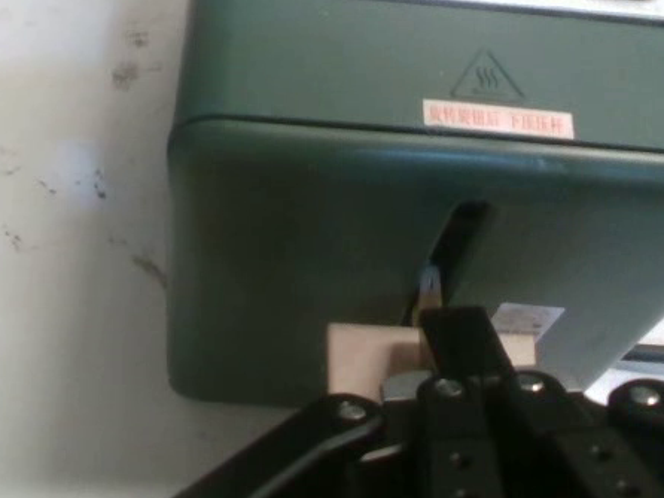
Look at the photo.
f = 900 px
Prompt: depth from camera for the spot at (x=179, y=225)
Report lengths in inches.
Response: approximately 7.9 in

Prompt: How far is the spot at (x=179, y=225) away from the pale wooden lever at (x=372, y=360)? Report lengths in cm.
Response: approximately 5.3 cm

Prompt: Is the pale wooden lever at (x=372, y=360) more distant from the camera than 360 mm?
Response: no

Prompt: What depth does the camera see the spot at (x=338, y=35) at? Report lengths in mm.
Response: approximately 184 mm

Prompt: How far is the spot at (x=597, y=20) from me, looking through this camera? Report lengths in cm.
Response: approximately 19.5 cm

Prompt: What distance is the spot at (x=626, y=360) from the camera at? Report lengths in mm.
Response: approximately 333 mm

